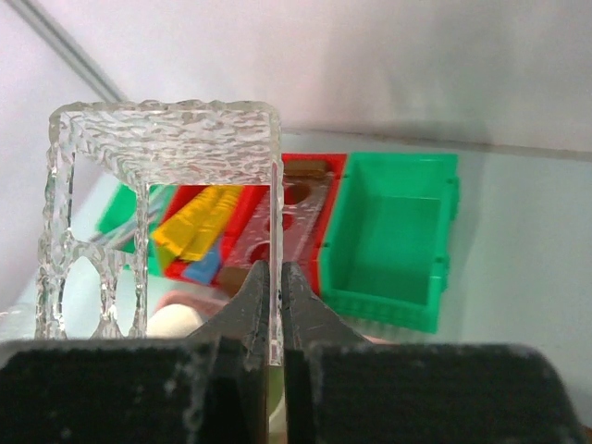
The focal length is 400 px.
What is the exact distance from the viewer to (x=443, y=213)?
1.294 feet

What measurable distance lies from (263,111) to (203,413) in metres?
0.123

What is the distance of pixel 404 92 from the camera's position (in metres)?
0.501

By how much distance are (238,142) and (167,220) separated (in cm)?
39.9

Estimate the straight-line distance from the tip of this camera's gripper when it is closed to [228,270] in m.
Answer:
0.258

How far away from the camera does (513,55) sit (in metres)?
0.404

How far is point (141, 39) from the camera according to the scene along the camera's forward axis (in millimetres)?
620

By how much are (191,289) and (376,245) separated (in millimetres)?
259

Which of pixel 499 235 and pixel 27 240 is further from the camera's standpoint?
pixel 27 240

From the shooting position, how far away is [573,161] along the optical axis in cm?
45.0

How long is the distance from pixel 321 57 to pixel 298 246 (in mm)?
251

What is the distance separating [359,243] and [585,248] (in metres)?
0.228

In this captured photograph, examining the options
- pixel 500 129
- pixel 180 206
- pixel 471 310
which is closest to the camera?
pixel 471 310

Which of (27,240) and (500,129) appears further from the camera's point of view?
(27,240)

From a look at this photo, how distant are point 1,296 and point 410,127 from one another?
2.489 feet

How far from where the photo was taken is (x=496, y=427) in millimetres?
31

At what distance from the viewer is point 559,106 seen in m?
0.433

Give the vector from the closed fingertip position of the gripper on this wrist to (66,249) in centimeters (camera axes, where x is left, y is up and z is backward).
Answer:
(7.5, 0.8, 1.0)

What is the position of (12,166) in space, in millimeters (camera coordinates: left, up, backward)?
(506, 100, -681)

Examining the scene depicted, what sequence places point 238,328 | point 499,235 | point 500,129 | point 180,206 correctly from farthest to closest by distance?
point 180,206 > point 500,129 > point 499,235 > point 238,328

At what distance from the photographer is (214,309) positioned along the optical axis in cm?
43.1

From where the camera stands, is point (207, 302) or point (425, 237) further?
point (425, 237)

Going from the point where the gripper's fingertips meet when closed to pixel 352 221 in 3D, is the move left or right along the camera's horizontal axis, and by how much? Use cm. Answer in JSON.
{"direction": "right", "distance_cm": 7.4}

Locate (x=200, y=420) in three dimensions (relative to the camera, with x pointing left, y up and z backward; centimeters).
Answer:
(0.7, -1.5, -3.0)

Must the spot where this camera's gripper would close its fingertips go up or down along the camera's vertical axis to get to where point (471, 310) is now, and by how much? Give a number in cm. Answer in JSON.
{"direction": "down", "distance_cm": 7.2}

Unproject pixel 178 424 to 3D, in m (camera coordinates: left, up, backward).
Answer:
(0.009, -0.016, -0.030)

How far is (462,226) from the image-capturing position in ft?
1.515
